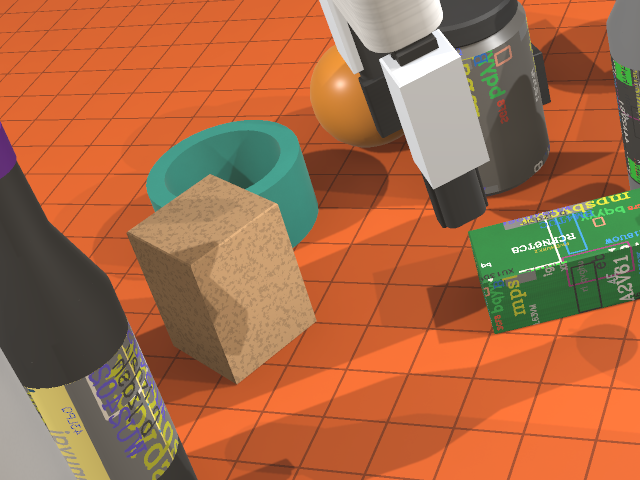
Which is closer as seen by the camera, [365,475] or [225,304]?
[365,475]

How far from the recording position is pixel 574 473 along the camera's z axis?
2.098 ft

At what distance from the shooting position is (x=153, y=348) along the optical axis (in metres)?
0.799

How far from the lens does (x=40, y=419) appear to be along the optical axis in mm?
411

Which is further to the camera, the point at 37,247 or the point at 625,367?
the point at 625,367

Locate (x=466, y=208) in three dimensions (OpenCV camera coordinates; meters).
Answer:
(0.064, -0.014, 0.592)

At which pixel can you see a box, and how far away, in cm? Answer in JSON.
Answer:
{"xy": [223, 276], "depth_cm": 72.1}

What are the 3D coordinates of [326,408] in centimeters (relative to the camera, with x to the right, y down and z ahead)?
(0.3, 8.9, 71.9)

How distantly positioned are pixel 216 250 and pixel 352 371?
3.98 inches

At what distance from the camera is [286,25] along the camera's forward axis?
1.093 m

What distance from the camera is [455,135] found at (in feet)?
1.785

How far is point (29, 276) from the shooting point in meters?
0.581

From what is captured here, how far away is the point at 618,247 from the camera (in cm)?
70.5

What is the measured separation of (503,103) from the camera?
2.606 ft

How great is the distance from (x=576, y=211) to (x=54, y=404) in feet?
0.994

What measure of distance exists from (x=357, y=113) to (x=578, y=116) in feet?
0.473

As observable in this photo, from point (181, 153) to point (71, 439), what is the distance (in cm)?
29.4

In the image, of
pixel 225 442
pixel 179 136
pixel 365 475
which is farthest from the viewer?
pixel 179 136
